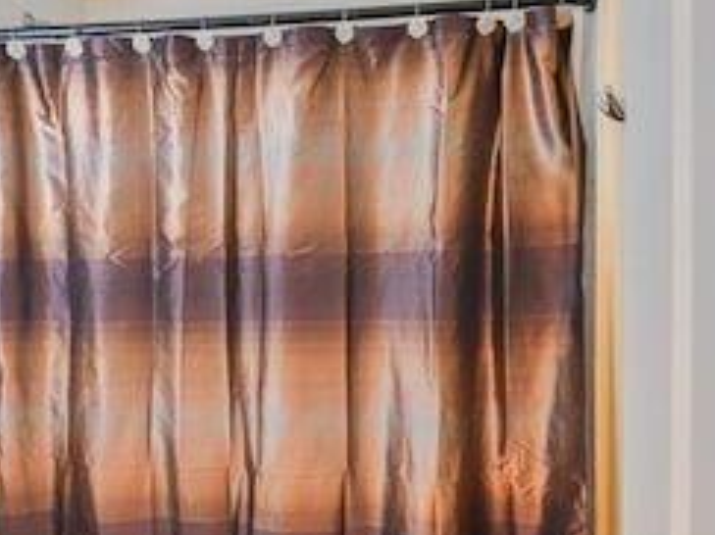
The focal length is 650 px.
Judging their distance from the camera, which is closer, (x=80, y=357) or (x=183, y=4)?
(x=80, y=357)

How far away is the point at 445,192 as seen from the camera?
4.22 feet

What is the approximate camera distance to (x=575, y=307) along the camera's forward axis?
1.25 meters

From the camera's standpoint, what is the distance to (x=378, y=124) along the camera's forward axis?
130 centimetres

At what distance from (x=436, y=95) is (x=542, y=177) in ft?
0.86

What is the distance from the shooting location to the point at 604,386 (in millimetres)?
1286

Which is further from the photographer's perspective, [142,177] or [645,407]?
[142,177]

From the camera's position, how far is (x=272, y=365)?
131 cm

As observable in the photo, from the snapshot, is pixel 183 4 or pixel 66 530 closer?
pixel 66 530

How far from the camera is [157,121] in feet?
4.47

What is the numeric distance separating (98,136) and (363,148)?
1.85 ft

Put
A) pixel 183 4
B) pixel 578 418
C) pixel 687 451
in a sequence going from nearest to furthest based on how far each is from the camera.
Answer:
1. pixel 687 451
2. pixel 578 418
3. pixel 183 4

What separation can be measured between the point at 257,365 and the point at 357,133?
1.69 ft

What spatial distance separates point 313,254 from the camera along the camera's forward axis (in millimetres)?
1310

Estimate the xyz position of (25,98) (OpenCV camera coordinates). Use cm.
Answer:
(-72, -37, 140)

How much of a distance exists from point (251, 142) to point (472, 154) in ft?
1.47

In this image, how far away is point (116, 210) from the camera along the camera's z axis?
1364 millimetres

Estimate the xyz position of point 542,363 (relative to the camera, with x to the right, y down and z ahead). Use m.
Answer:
(0.35, 0.18, 1.26)

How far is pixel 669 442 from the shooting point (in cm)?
70

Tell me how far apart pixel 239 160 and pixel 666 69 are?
33.8 inches

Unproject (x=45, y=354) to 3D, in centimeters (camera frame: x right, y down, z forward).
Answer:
(-67, 19, 138)

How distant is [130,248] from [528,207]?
0.82 m

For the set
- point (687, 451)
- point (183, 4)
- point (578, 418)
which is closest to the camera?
point (687, 451)
